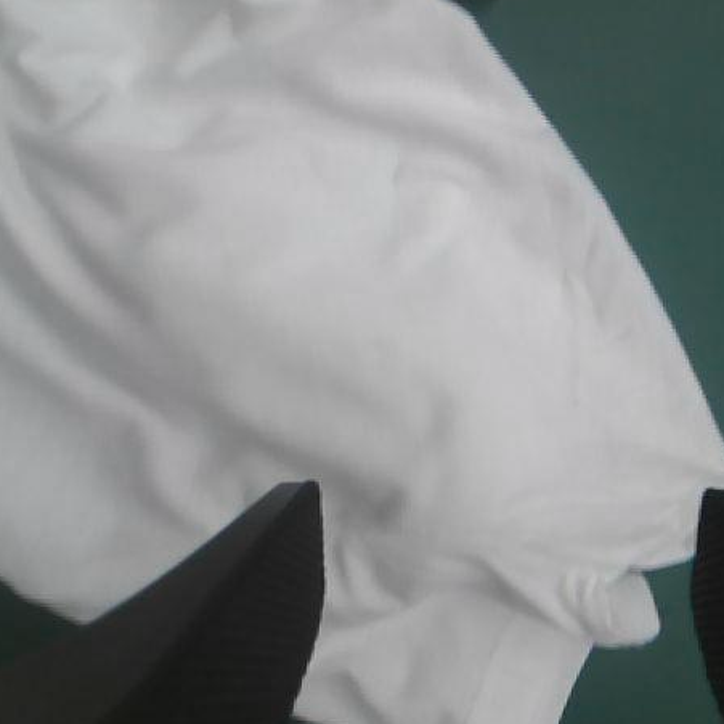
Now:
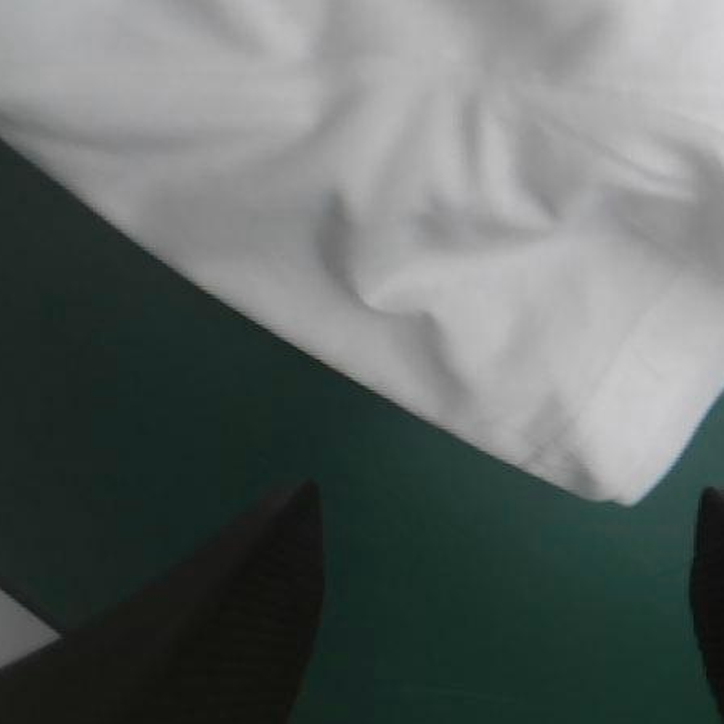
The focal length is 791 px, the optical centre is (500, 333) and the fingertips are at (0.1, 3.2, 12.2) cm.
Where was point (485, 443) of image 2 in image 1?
out of view
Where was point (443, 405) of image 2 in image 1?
out of view
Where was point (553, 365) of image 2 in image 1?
[439, 692]
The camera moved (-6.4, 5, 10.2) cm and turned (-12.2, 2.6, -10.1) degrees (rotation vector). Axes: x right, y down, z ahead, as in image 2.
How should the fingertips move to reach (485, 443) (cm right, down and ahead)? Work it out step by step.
Same point in image 1: out of view, so can't triangulate
Estimated depth ≈ 19.8 cm
Right of the camera = (x - centre x) × depth / focal length = (485 - 500) × 19.8 / 791 = -0.4 cm
Down from the camera = (y - centre y) × depth / focal length = (443 - 333) × 19.8 / 791 = 2.8 cm
Offset = (right, down, depth) - fingertips = (-0.4, 2.8, 19.8) - (0.1, 3.2, 12.2) = (-0.5, -0.4, 7.6) cm
Between the fingers? no
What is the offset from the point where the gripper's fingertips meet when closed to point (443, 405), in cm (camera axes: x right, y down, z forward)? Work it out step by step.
Same point in image 1: out of view, so can't triangulate
Estimated depth ≈ 19.4 cm
Right of the camera = (x - centre x) × depth / focal length = (443 - 500) × 19.4 / 791 = -1.4 cm
Down from the camera = (y - centre y) × depth / focal length = (405 - 333) × 19.4 / 791 = 1.8 cm
Offset = (right, down, depth) - fingertips = (-1.4, 1.8, 19.4) - (0.1, 3.2, 12.2) = (-1.5, -1.4, 7.2) cm
Between the fingers? no
